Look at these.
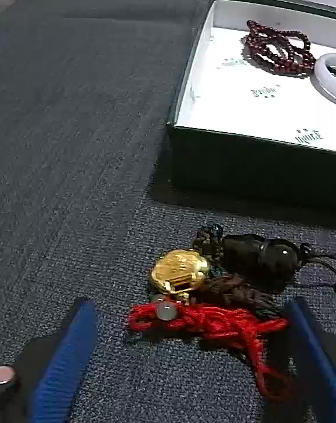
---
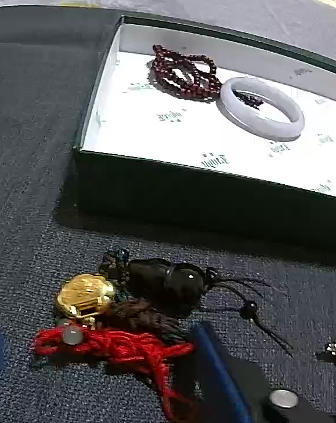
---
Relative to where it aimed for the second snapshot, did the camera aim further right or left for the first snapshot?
left
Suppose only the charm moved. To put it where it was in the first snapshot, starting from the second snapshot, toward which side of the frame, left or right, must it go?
right
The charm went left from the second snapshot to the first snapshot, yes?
no
